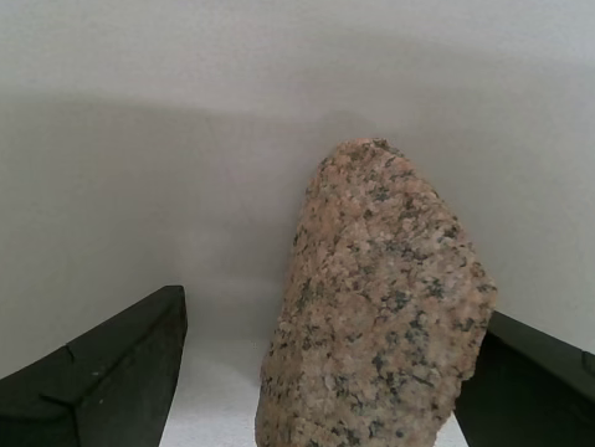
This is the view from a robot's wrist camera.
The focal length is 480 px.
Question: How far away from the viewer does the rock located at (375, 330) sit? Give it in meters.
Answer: It's about 0.078 meters away.

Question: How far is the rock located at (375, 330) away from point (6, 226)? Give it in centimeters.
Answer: 8.5 centimeters or so.

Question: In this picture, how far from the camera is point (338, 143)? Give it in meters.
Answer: It's roughly 0.116 meters from the lens.

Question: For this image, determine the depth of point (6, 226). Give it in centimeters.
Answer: The depth is 10.6 centimeters.

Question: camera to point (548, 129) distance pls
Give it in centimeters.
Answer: The camera is 12.4 centimeters from point (548, 129).

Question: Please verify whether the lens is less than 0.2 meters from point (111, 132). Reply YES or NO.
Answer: YES

